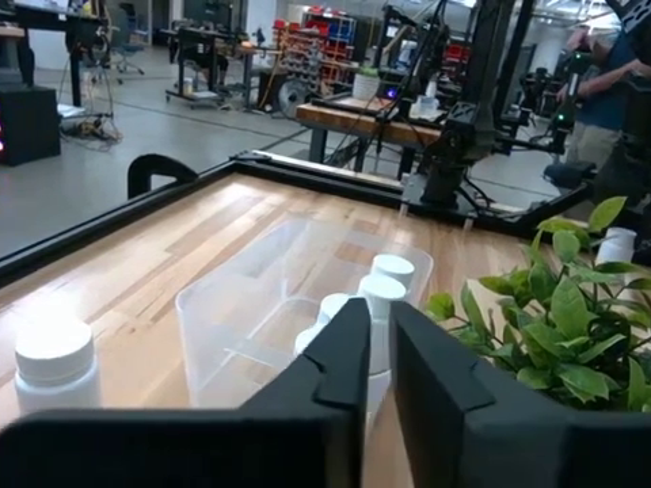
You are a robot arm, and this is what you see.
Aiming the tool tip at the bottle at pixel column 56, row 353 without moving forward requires 15.8 cm to the left and 7.2 cm down.
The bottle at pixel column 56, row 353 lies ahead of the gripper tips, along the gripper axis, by 9.5 cm.
